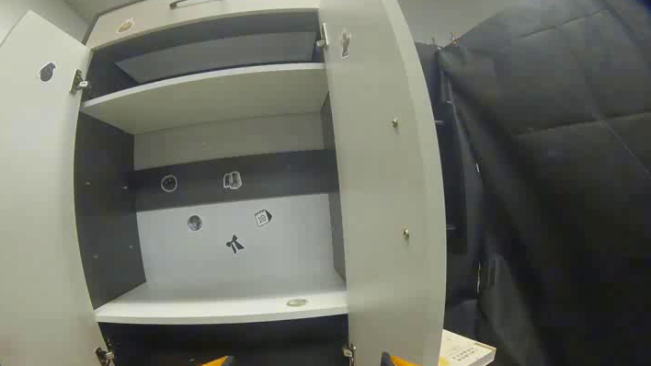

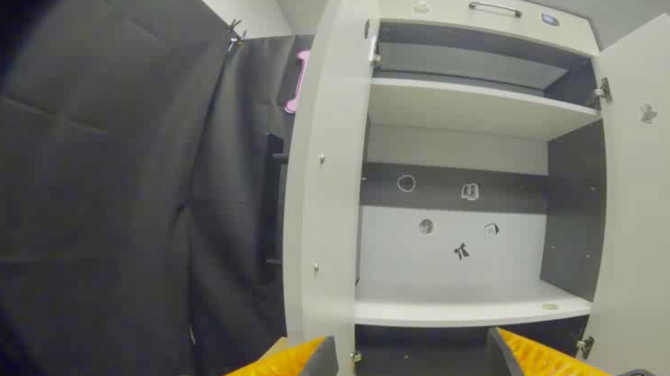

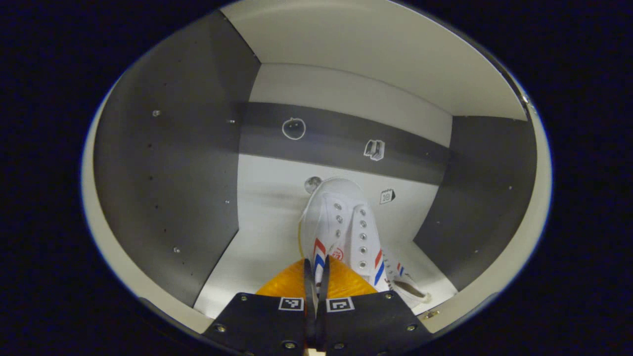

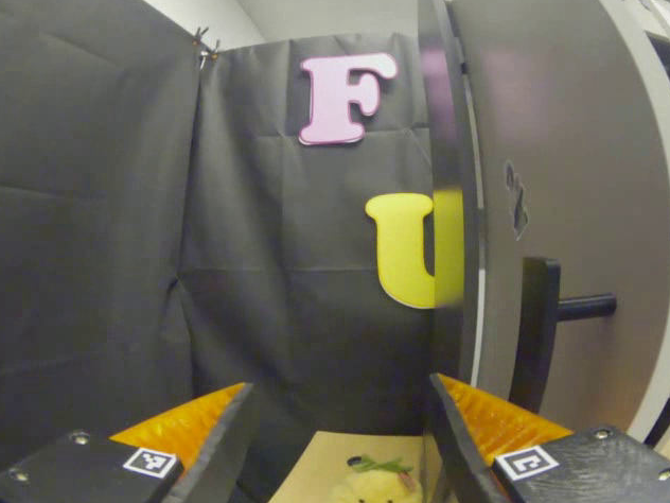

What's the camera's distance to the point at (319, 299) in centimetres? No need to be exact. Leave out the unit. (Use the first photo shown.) 45
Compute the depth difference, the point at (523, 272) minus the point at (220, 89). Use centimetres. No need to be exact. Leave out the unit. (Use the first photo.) 24
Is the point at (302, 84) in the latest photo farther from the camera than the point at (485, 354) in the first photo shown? yep
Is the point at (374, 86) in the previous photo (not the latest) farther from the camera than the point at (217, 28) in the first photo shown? nope
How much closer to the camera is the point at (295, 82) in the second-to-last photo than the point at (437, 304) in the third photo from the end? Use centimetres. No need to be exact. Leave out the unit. 31
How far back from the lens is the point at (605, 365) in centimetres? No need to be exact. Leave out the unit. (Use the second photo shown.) 26
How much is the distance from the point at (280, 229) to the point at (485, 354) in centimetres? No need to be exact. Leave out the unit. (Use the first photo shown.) 59
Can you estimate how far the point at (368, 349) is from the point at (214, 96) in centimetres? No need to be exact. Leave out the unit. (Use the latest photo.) 99
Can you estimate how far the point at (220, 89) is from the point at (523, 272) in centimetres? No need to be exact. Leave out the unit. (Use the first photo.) 102
